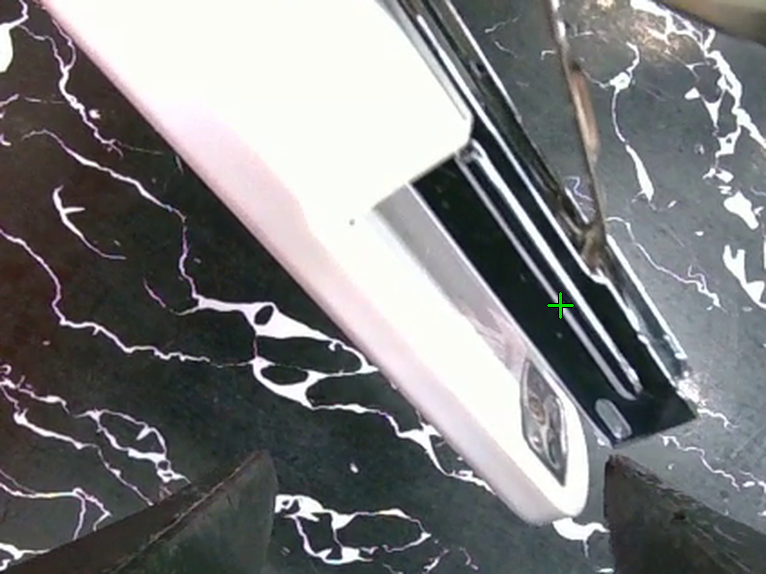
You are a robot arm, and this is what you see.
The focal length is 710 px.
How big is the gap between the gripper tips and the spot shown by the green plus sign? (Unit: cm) 6.8cm, roughly.
